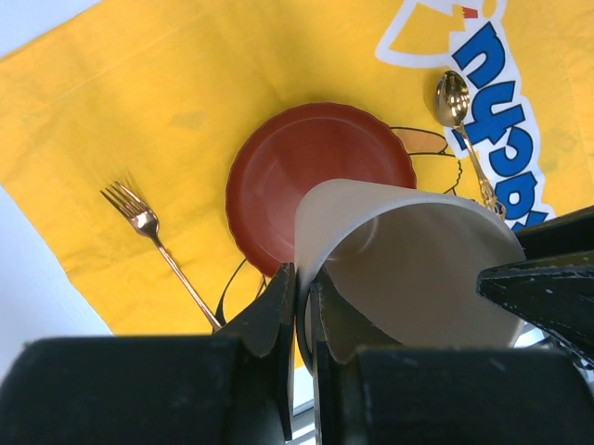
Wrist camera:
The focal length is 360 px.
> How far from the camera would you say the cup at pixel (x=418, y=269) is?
That's 7.8 in.
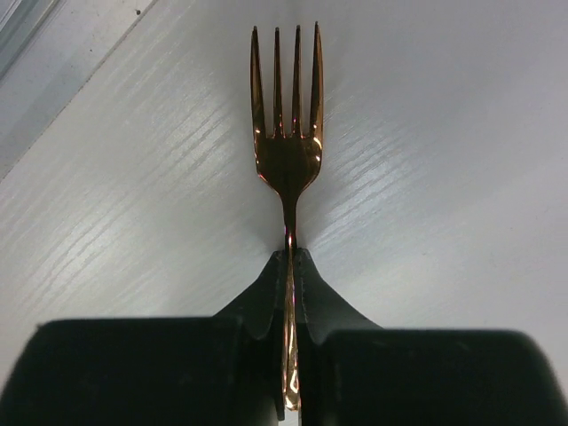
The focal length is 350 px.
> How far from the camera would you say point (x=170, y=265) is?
That's 5.7 in.
